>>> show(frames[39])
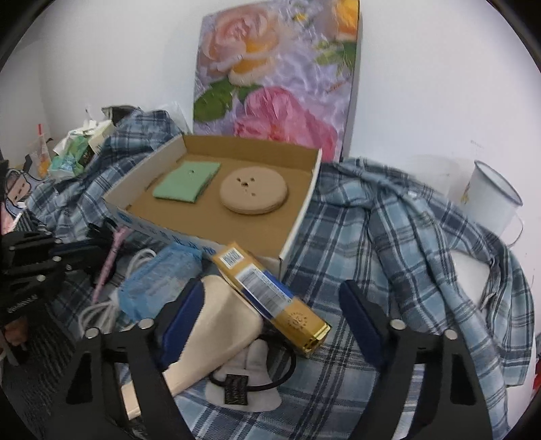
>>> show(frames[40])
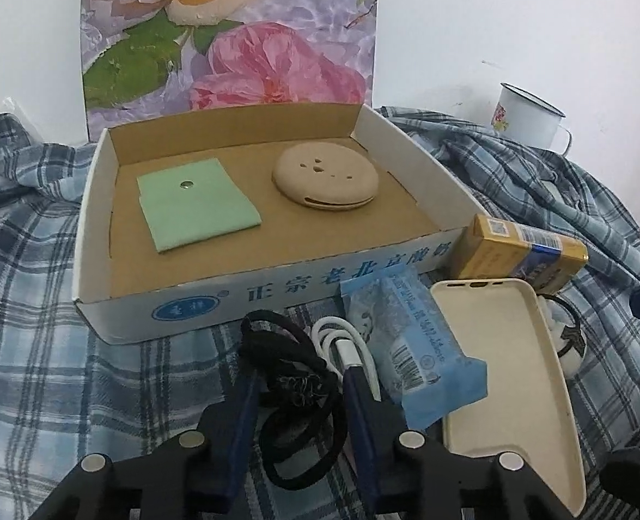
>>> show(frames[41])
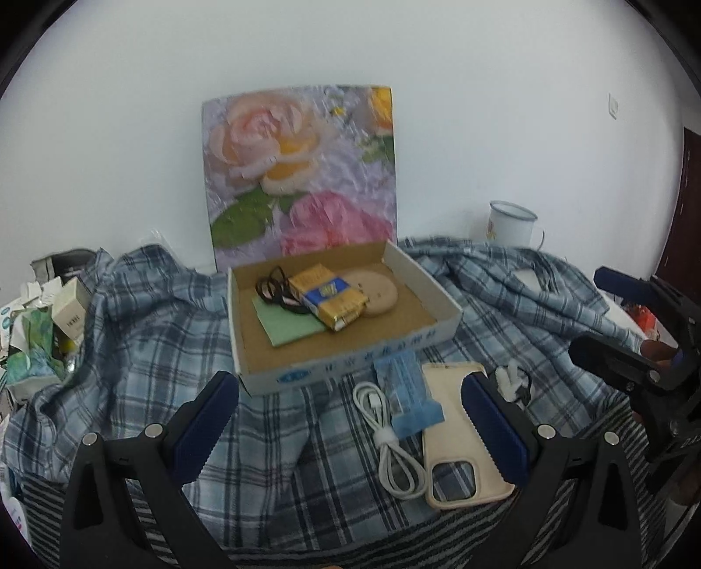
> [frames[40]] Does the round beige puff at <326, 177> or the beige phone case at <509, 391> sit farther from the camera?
The round beige puff
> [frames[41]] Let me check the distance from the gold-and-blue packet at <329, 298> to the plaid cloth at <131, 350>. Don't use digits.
Twenty-six centimetres
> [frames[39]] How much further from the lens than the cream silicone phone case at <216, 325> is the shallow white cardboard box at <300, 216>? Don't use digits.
Four centimetres
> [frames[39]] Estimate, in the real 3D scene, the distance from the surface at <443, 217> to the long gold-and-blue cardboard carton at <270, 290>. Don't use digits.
Twenty-four centimetres
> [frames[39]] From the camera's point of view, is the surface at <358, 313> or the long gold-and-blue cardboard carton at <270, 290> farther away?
The long gold-and-blue cardboard carton at <270, 290>
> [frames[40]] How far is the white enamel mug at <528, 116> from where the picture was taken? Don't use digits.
Thirty-six centimetres
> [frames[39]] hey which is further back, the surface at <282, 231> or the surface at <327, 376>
The surface at <282, 231>
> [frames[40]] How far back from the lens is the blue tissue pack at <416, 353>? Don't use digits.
Thirteen centimetres
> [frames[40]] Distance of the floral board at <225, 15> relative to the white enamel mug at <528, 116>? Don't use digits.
Thirty-eight centimetres
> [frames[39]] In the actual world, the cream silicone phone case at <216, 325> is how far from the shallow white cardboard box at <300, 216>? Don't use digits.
Eleven centimetres
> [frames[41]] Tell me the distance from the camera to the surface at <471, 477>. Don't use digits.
Sixteen centimetres
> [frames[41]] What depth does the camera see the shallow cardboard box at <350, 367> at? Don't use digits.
Twenty-five centimetres
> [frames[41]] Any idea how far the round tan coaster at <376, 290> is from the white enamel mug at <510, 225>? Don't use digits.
Thirty-one centimetres
